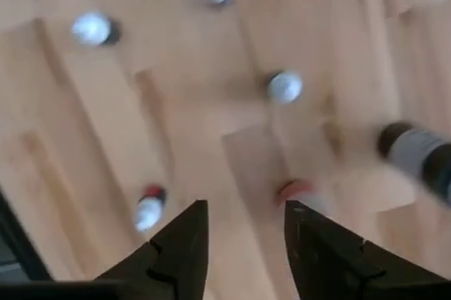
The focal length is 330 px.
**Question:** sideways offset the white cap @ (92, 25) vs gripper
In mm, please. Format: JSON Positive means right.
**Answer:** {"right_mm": -84}

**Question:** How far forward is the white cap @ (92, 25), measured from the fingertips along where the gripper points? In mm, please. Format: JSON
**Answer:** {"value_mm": 106}

